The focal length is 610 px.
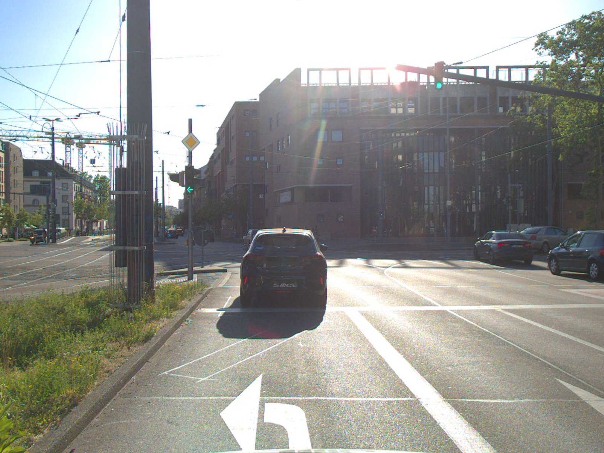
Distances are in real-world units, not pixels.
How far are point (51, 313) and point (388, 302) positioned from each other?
20.9ft

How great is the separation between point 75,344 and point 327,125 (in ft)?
227

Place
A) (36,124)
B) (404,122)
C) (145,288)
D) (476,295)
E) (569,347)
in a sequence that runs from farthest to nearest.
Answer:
(404,122)
(36,124)
(476,295)
(145,288)
(569,347)

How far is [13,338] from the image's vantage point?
801cm

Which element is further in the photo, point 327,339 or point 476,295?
point 476,295

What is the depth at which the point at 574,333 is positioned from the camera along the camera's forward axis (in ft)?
29.7

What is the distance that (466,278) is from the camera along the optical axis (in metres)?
18.7

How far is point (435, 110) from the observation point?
79651mm

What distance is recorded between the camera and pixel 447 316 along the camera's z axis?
10.6 metres

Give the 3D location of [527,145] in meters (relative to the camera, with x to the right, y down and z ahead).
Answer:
(20.06, -6.82, 54.36)

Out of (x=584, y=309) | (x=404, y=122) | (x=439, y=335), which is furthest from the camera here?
(x=404, y=122)

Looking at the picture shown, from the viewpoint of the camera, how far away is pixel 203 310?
36.3ft

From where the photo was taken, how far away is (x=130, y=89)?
35.5 ft

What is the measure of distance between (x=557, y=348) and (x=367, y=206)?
67.2m

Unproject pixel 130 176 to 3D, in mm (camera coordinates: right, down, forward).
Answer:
(-2987, -837, 10571)

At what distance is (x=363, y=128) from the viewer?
245ft

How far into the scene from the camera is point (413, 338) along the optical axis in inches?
337

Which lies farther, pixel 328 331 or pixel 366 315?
pixel 366 315

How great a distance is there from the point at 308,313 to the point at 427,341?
9.63ft

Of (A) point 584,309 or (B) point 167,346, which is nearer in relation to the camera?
(B) point 167,346

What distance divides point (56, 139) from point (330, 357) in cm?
2414

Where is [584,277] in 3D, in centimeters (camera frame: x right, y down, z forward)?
(891, 154, 1932)

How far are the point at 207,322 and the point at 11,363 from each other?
3613mm
